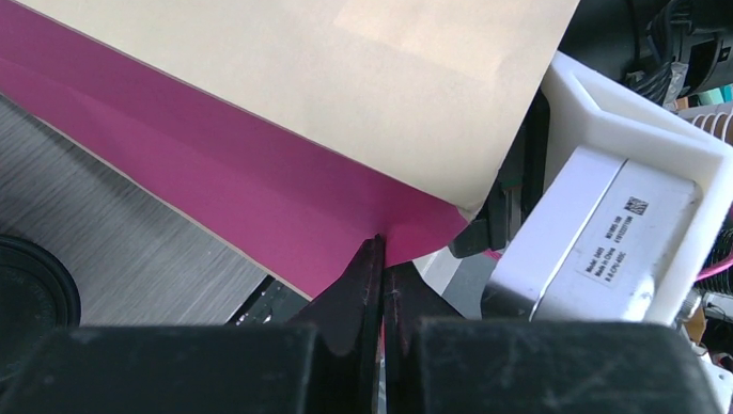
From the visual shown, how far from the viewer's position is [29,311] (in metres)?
0.251

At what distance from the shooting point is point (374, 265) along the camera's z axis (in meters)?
0.116

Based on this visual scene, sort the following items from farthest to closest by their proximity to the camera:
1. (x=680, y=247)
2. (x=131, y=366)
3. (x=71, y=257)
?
(x=71, y=257) > (x=680, y=247) > (x=131, y=366)

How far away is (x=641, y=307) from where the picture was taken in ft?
0.243

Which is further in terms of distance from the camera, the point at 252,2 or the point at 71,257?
the point at 71,257

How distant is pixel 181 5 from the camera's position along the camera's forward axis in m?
0.137

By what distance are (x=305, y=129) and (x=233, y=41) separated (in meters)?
0.036

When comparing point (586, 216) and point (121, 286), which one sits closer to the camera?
point (586, 216)

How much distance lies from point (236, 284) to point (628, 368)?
1.135 ft

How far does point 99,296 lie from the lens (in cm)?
30.2

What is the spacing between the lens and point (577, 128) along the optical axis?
0.094 meters

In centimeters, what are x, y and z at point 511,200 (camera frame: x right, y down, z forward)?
(4.5, -0.2, 14.2)

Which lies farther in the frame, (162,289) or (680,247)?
(162,289)

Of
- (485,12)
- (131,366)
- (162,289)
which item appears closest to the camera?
(131,366)

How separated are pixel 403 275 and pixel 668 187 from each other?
2.24 inches

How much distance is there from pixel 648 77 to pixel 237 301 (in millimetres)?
307

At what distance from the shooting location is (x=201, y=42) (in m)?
0.133

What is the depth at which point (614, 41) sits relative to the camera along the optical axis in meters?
0.130

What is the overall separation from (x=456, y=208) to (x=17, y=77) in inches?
9.07

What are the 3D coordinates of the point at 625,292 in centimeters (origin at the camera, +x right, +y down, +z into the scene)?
(4.3, 1.4, 7.5)

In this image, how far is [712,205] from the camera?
78 mm

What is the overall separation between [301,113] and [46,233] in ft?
0.796

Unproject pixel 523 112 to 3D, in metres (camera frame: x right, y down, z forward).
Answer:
(0.035, -0.021, 0.102)
